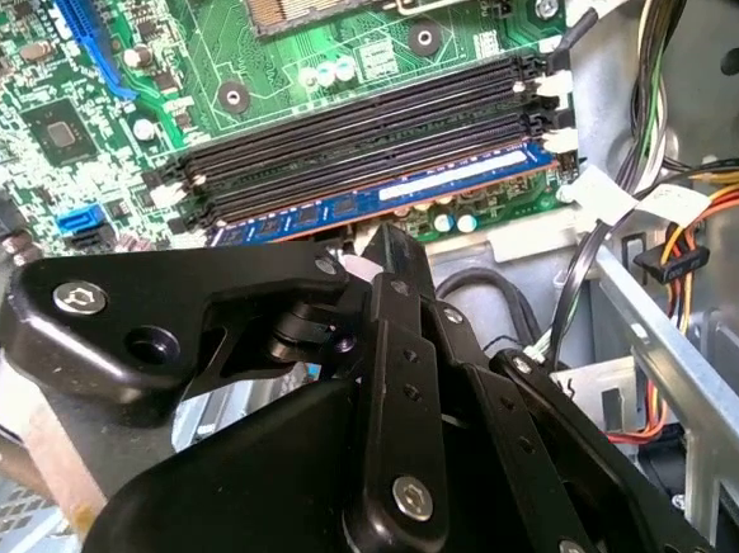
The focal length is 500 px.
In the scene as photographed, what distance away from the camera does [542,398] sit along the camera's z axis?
0.356ft

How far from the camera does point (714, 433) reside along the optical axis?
144mm

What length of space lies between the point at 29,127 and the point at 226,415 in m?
0.138

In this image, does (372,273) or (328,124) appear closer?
(372,273)

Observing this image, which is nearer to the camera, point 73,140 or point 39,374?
point 39,374

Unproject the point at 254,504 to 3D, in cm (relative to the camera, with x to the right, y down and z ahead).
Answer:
(-1.4, 2.7, 6.0)

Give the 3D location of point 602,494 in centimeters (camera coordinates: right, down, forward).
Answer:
(4.2, 3.9, 9.0)

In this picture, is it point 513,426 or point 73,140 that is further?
point 73,140

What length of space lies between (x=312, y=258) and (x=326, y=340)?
0.019m

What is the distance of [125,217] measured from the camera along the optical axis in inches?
8.55

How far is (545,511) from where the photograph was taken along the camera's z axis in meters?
0.071

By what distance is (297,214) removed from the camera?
19.5 centimetres

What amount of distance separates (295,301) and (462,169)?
10.4cm

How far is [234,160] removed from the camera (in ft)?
0.653

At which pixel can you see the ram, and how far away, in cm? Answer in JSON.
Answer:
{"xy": [451, 185], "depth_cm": 17.6}

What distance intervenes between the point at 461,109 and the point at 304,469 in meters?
0.158

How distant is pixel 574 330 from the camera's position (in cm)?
25.5

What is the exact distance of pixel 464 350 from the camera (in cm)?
11.4
